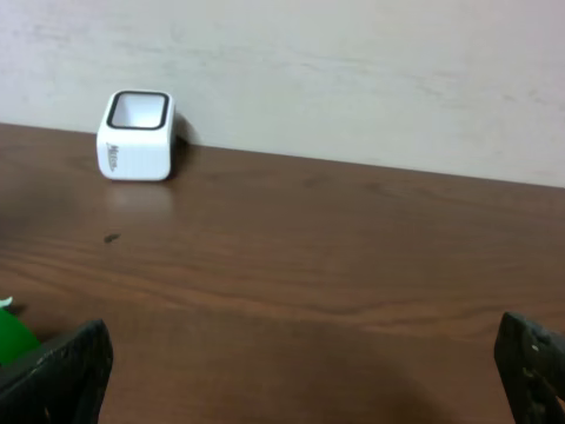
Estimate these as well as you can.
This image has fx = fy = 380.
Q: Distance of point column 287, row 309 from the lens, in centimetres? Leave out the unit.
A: 32.9
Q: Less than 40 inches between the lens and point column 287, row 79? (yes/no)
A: yes
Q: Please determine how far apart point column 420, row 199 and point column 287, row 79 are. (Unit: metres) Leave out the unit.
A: 0.249
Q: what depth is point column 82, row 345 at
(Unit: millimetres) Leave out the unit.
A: 86
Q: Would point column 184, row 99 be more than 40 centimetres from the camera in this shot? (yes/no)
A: yes
